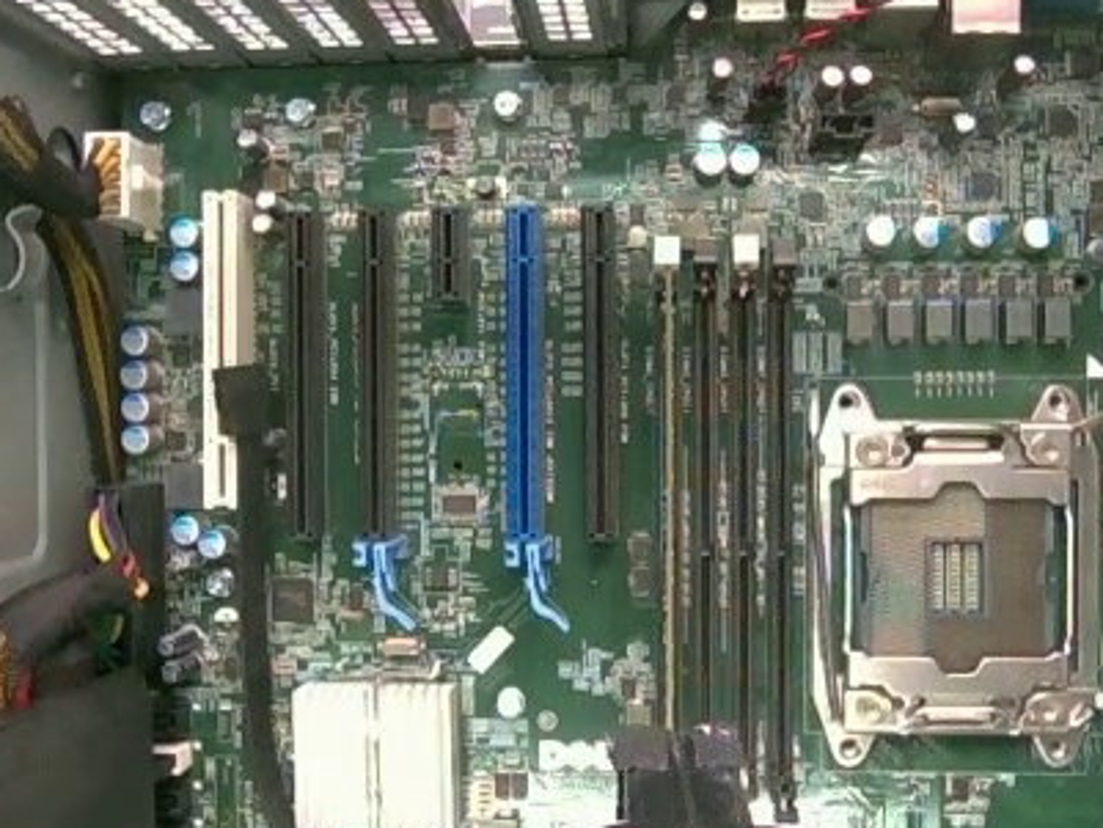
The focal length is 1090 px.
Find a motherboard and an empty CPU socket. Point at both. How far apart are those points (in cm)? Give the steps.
Motherboard: pixel (441, 458), depth ≈ 30.1 cm
Empty CPU socket: pixel (955, 568), depth ≈ 29.0 cm
Gap in the image plane ≈ 14.3 cm
Depth gap = 30.1 − 29.0 = 1.1 cm
Distance = √(gap in the image plane² + depth gap²) = √(14.3² + 1.1²) = 14.3 cm
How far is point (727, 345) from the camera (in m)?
0.294
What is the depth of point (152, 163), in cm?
29.9
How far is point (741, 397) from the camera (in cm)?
29.5
